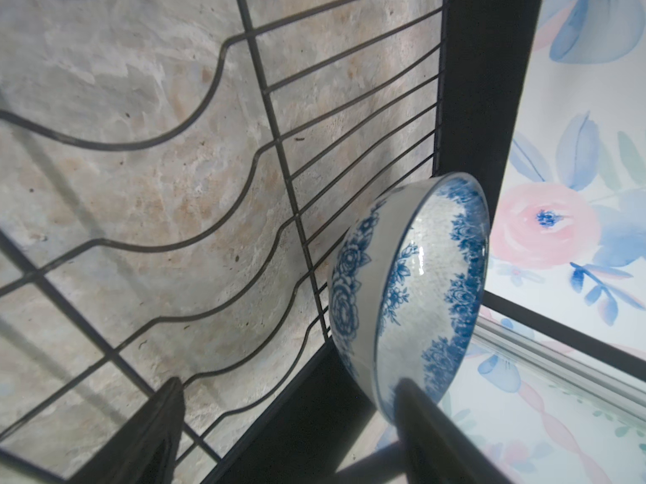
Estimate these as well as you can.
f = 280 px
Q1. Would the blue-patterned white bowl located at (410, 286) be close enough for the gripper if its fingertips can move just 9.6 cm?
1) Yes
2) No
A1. 2) No

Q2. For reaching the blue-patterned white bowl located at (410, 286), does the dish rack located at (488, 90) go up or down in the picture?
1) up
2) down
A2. 2) down

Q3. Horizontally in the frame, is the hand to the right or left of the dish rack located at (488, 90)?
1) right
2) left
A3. 2) left

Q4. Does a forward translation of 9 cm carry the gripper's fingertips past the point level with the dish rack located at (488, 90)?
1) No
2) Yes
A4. 1) No

